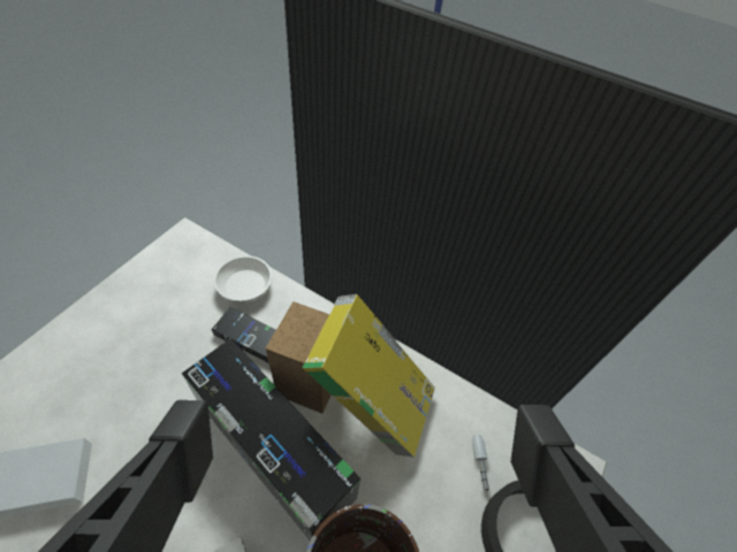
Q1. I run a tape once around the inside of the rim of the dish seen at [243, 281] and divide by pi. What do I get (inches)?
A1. 2.6 in.

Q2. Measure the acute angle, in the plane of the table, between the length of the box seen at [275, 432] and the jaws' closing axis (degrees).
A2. 44 deg.

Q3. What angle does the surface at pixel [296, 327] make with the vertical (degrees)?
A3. 90 deg.

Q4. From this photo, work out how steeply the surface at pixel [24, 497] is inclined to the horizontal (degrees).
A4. 0 deg.

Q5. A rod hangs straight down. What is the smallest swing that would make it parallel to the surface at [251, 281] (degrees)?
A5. 90 deg.

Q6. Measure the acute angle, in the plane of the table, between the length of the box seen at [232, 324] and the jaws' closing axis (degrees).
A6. 26 deg.

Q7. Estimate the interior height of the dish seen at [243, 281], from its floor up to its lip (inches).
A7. 0.7 in.

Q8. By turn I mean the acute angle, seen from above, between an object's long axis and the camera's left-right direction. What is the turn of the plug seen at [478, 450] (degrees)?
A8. 88 deg.

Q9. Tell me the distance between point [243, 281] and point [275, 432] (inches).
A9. 9.5 in.

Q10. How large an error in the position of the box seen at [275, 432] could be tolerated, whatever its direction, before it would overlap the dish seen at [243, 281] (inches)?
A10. 3.3 in.

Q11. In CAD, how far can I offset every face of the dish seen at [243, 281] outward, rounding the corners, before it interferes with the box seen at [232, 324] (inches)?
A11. 0.3 in.

